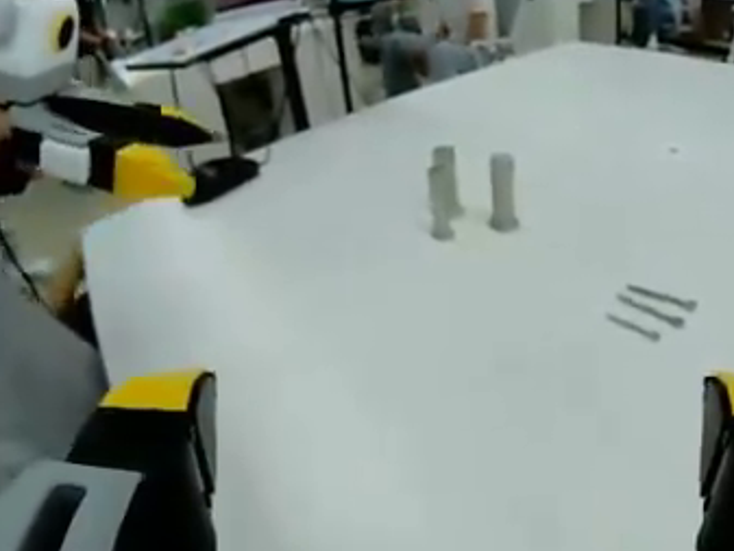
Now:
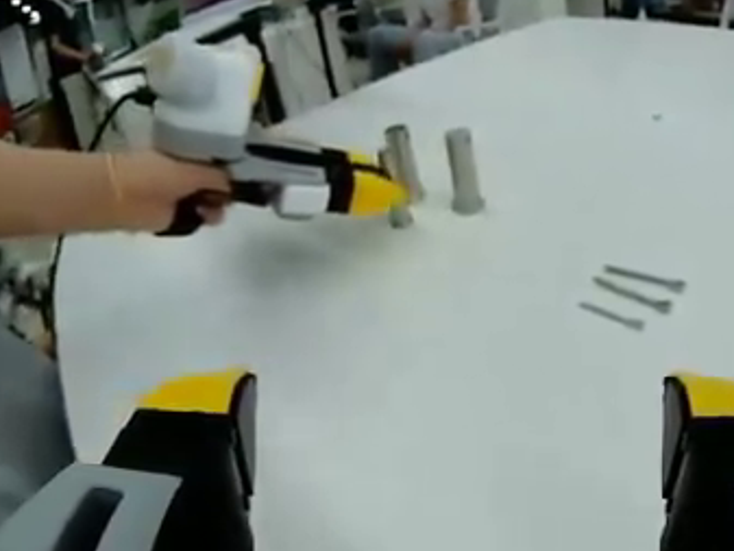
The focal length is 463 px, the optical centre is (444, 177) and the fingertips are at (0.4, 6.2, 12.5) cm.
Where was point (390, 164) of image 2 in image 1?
[434, 181]
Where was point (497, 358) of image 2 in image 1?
[535, 360]
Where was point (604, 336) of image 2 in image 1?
[626, 348]
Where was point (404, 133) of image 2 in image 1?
[449, 154]
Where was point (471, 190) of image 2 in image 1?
[507, 210]
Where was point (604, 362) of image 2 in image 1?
[627, 366]
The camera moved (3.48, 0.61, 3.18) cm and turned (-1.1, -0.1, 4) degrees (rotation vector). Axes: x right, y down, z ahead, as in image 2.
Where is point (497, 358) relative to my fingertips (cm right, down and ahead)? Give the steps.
Same point in image 1: (535, 360)
Lens distortion: too large to triangulate
Depth by eye ≈ 22.7 cm
Right of the camera ≈ 2.8 cm
Down from the camera ≈ 9.4 cm
Offset = (right, down, depth) - fingertips = (2.8, 9.4, 22.7) - (0.4, 6.2, 12.5) = (2.4, 3.2, 10.2) cm
Between the fingers? no
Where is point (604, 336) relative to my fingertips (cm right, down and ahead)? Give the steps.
Same point in image 1: (626, 348)
Lens distortion: too large to triangulate
Depth by eye ≈ 22.6 cm
Right of the camera ≈ 8.5 cm
Down from the camera ≈ 8.5 cm
Offset = (right, down, depth) - fingertips = (8.5, 8.5, 22.6) - (0.4, 6.2, 12.5) = (8.1, 2.3, 10.1) cm
Between the fingers? no
